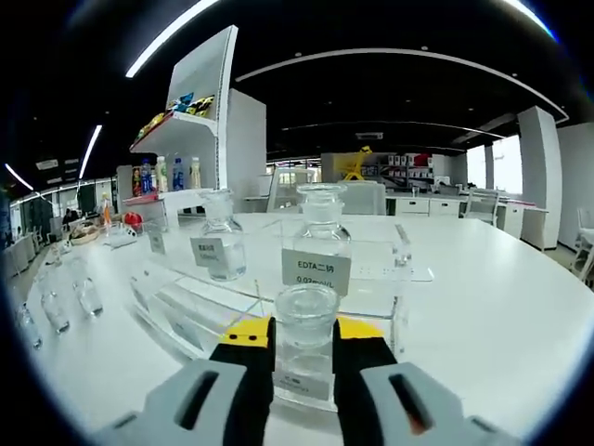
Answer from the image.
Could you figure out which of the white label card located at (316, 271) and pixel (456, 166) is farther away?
pixel (456, 166)

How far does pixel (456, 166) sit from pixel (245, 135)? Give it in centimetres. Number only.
651.8

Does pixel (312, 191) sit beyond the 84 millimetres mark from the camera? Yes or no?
yes

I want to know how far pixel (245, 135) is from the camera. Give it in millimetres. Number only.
2929

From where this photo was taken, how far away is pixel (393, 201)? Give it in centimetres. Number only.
212.9

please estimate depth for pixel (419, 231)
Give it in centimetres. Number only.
57.2

